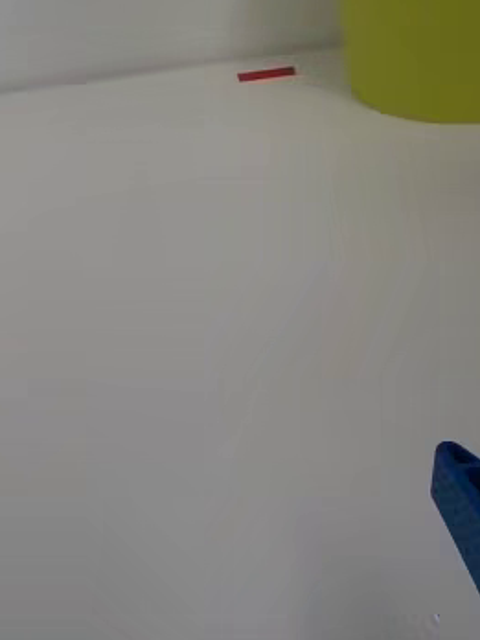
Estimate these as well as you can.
What is the depth value of pixel (149, 609) (millimeters)? Answer: 233
What is the depth value of pixel (6, 335) (millimeters)? Answer: 346
What is the depth value of pixel (37, 118) (millimeters)? Answer: 564
What is the depth value of pixel (142, 164) (millimeters)? Answer: 482
What is the depth value of pixel (350, 403) (millimeters)? Answer: 293
What is the depth value of pixel (280, 561) (millimeters)? Answer: 242
Is pixel (170, 434) more than 140 mm from where the picture was taken? Answer: yes
